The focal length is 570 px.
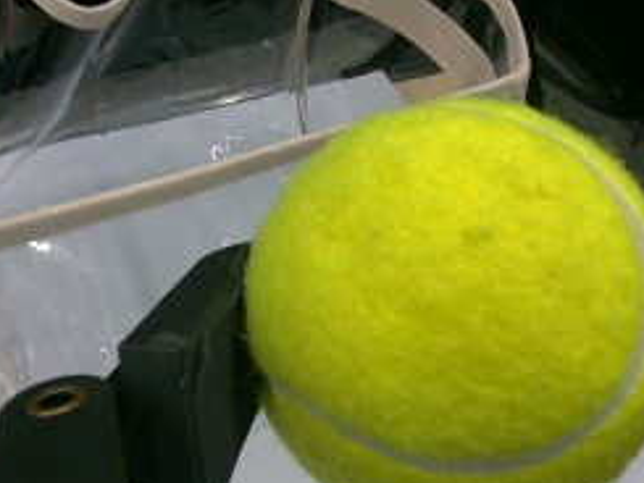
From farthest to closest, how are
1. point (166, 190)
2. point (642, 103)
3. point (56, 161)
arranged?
point (642, 103) > point (56, 161) > point (166, 190)

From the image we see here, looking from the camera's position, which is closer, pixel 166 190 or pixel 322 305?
pixel 322 305

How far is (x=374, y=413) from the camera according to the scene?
0.069 metres

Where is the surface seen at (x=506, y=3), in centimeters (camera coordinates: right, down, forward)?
(8.7, -11.3, 26.2)

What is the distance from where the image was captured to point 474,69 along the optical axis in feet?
0.984

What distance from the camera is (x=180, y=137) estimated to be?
0.470 meters

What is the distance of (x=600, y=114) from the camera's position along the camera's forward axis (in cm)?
149.2

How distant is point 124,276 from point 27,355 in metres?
0.071

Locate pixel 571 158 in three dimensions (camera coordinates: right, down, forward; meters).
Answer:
(0.034, -0.011, 0.074)

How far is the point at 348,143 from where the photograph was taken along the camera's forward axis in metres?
0.083

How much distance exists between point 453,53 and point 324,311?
0.272 meters

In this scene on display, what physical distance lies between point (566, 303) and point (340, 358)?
0.029 m

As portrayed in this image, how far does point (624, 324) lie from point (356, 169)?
4.0 cm

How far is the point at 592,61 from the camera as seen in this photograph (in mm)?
1512

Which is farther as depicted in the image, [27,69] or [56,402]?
[27,69]

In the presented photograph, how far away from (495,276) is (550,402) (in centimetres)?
1.6

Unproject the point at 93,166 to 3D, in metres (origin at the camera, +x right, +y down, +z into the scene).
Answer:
(-0.166, -0.055, 0.449)

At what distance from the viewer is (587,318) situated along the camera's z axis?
6.6 cm

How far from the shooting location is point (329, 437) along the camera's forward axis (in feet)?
0.241

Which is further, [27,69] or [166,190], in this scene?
[27,69]

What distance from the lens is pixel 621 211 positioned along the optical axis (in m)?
0.071

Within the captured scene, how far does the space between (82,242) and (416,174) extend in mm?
379

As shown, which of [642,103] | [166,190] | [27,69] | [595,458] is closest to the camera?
[595,458]
